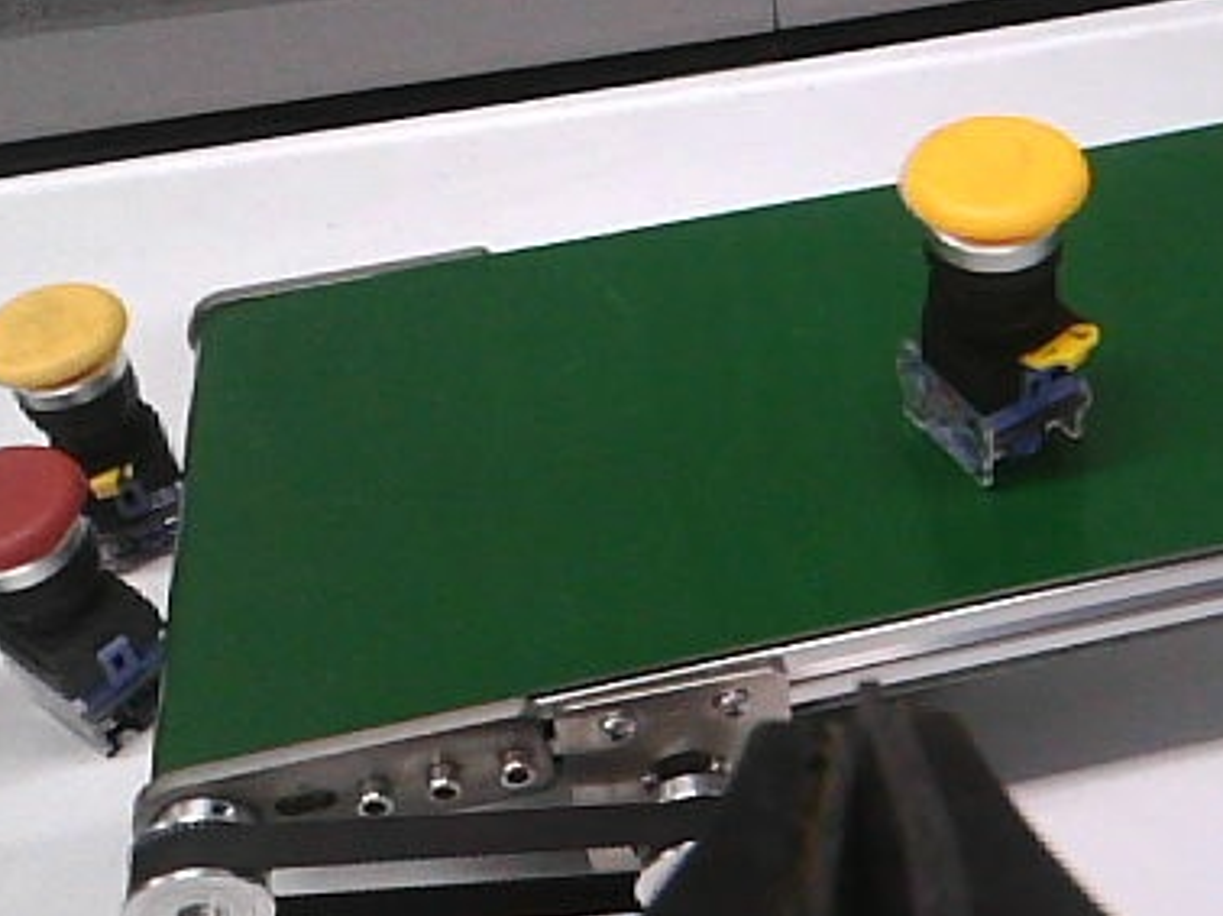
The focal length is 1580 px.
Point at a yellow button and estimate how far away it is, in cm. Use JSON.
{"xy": [991, 176], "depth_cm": 31.6}
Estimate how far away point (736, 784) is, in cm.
10.6
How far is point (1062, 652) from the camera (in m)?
0.35
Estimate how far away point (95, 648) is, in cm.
38.8
